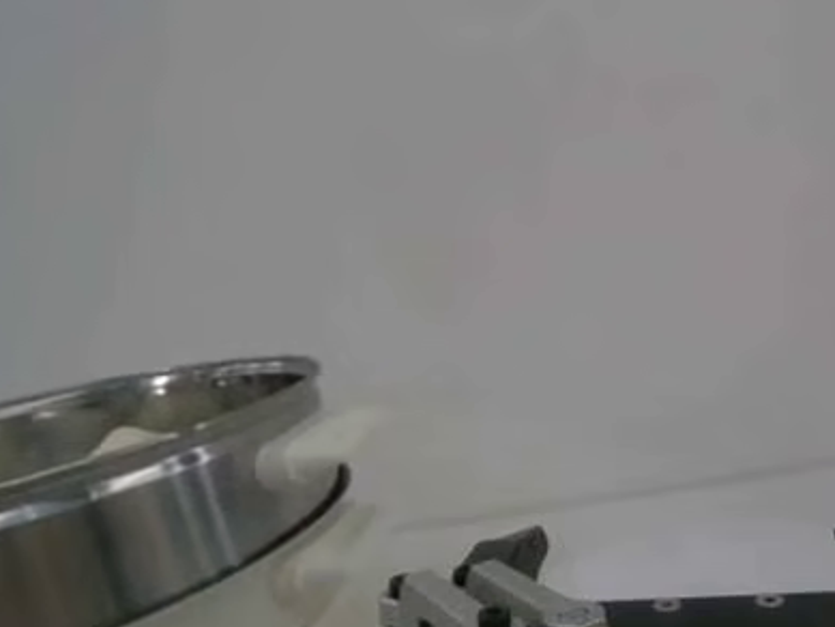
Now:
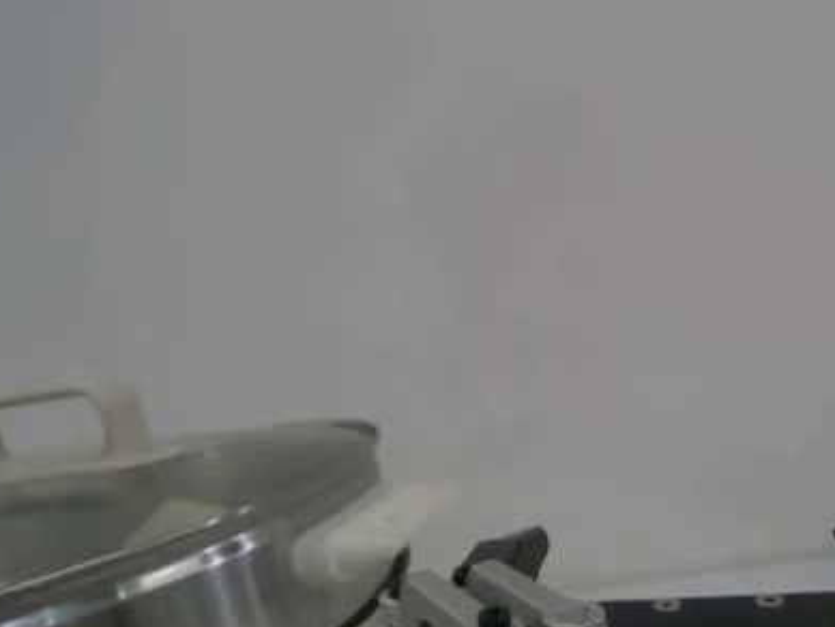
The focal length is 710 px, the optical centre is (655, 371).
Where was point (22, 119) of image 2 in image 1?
out of view
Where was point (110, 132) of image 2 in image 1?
[0, 62]
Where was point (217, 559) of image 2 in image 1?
[178, 467]
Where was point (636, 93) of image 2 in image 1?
[546, 54]
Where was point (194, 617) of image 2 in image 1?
[161, 515]
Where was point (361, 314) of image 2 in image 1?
[279, 257]
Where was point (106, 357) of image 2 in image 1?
[7, 295]
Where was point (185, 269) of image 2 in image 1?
[93, 208]
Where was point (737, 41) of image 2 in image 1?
[641, 10]
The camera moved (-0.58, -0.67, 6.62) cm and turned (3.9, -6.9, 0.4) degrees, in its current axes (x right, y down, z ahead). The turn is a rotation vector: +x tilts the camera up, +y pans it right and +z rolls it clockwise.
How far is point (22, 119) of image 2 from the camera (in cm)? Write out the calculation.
In image 1: out of view, so can't triangulate
Estimated depth: about 61.6 cm
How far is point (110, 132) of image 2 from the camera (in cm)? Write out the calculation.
In image 1: (0, 62)
Lens distortion: too large to triangulate
Estimated depth: about 61.7 cm
